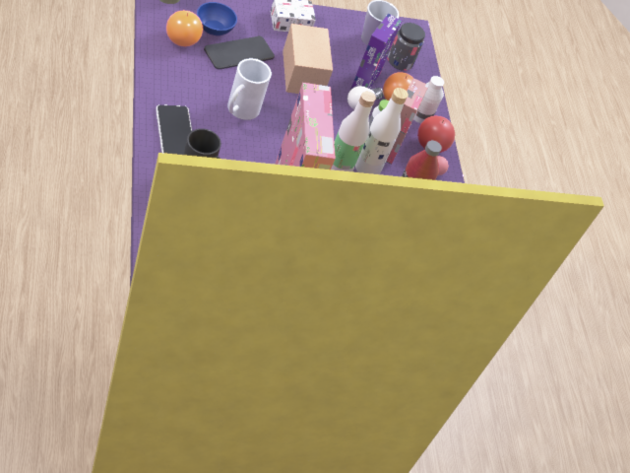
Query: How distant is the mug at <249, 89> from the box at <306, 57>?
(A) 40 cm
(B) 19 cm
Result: B
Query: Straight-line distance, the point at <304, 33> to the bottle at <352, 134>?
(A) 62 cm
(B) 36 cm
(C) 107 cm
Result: B
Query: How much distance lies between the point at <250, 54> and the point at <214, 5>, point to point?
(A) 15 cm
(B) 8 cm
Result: A
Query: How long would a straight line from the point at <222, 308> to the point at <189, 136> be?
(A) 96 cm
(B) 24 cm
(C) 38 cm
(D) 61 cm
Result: C
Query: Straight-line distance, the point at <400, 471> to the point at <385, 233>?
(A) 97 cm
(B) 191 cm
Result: A
